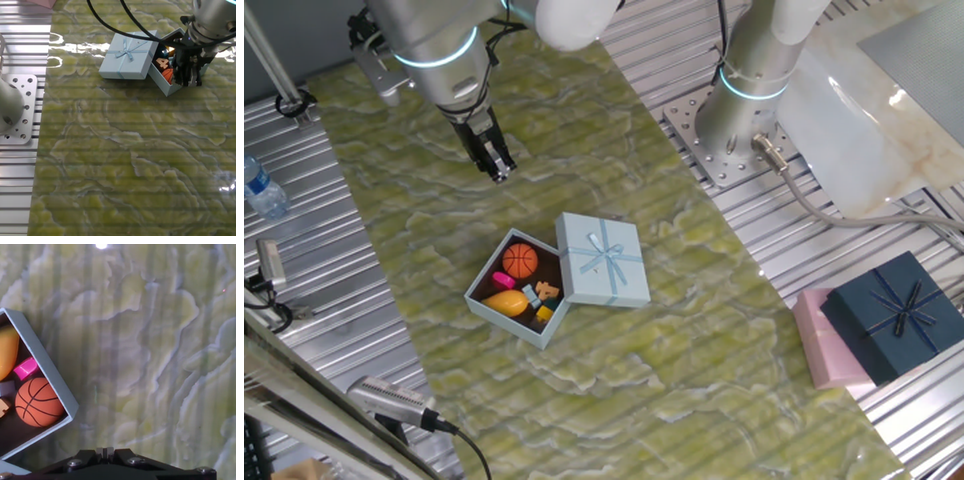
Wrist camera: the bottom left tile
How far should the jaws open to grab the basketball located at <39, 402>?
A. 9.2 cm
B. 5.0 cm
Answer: B. 5.0 cm
